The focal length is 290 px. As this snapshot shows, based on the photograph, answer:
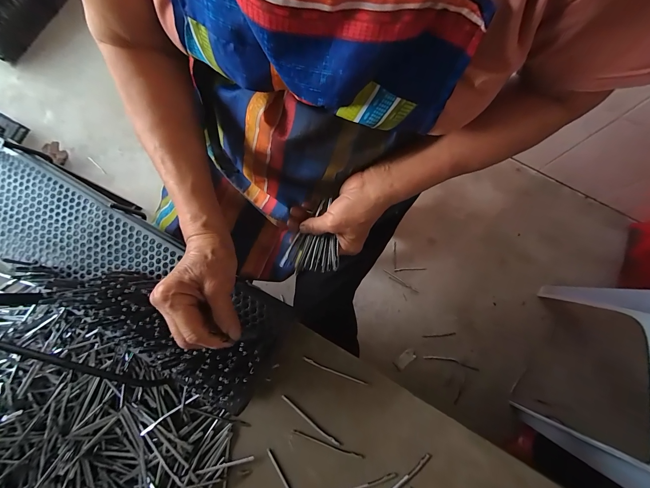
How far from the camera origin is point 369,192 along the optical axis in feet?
1.028

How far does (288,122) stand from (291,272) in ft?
0.997

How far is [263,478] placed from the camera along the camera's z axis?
1.356 ft

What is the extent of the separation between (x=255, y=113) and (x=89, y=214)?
30.3 centimetres

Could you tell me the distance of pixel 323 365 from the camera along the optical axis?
444 millimetres

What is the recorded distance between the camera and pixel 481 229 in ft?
3.169

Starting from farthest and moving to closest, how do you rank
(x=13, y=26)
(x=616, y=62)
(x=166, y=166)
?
(x=13, y=26) → (x=166, y=166) → (x=616, y=62)

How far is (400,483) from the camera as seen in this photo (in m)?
0.405

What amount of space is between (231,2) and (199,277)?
0.214m

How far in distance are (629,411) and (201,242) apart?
38.79 inches

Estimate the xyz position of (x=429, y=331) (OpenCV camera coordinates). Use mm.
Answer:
(337, 283, 924)

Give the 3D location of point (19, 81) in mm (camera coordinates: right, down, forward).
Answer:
(-1250, -664, 1172)

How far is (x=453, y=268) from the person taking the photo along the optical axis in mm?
955

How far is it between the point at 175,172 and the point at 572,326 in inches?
44.09

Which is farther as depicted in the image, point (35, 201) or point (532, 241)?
point (532, 241)

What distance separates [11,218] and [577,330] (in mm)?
1310

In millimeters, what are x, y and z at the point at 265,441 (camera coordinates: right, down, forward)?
(-88, 291, 423)

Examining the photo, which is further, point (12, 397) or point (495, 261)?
point (495, 261)

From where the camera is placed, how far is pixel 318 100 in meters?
0.200

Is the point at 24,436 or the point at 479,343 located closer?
the point at 24,436

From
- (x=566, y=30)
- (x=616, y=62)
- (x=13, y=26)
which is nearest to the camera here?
(x=566, y=30)

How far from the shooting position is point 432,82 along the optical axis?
0.669 ft

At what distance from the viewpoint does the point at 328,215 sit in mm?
331
